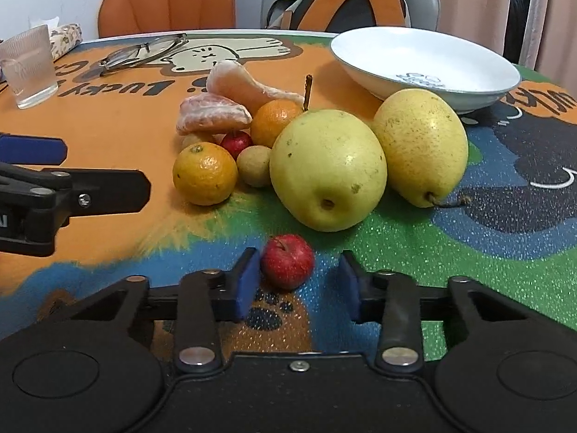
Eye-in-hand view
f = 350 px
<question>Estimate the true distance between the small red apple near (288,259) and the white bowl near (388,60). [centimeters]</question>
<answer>30.6 cm or so.</answer>
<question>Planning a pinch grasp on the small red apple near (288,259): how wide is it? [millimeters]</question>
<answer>25 mm wide.</answer>
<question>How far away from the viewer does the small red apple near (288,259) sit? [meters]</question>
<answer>Depth: 0.155 m.</answer>
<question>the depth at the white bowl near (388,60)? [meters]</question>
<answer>Roughly 0.382 m from the viewpoint.</answer>
